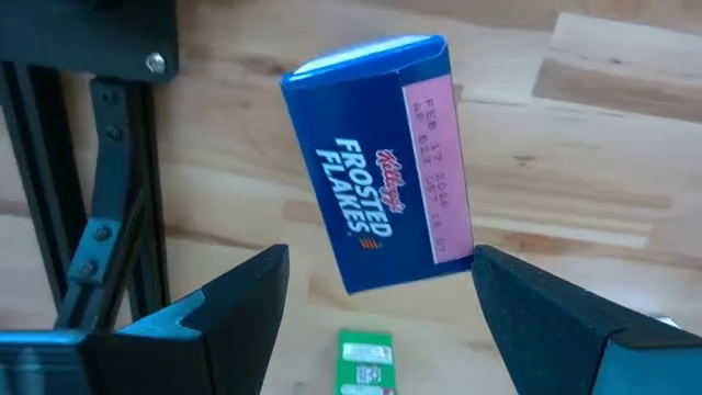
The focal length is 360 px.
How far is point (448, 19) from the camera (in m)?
0.187
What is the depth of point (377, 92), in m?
0.084
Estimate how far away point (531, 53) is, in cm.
19.3
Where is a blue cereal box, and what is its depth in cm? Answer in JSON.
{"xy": [369, 94], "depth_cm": 8.4}
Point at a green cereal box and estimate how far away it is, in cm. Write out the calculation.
Location: (366, 358)
Endpoints: (338, 362), (393, 362)
Size in the image = 393 - 338 = 55 px
Physical size ~ 3.9 cm
Depth = focal length * physical size / size in the image = 360 * 3.9 / 55 = 25.5 cm
